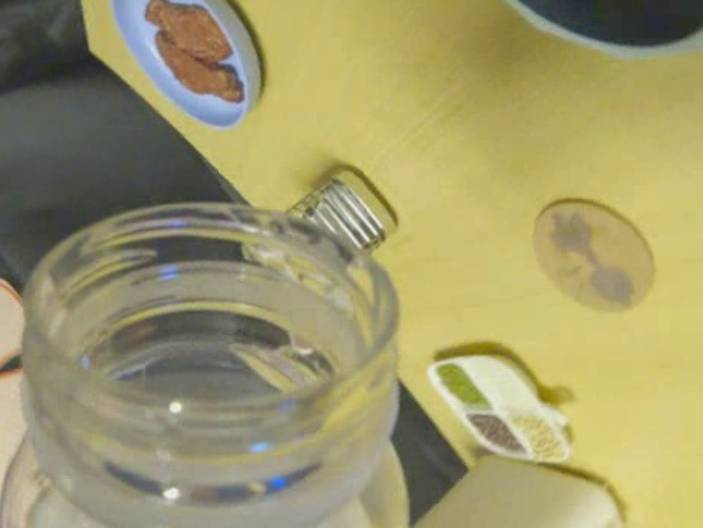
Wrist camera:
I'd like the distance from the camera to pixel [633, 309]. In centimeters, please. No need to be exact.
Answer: 29 centimetres
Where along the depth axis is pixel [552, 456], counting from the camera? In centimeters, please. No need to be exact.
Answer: 46 centimetres
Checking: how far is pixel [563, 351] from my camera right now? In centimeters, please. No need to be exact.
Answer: 38 centimetres
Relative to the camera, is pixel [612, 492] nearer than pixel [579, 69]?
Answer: nope
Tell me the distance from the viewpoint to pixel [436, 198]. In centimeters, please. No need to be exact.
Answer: 38 centimetres
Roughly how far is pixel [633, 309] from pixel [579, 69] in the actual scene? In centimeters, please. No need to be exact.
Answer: 17 centimetres
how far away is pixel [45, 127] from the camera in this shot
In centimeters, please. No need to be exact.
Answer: 66 centimetres
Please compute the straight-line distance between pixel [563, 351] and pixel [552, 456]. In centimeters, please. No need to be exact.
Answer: 17 centimetres
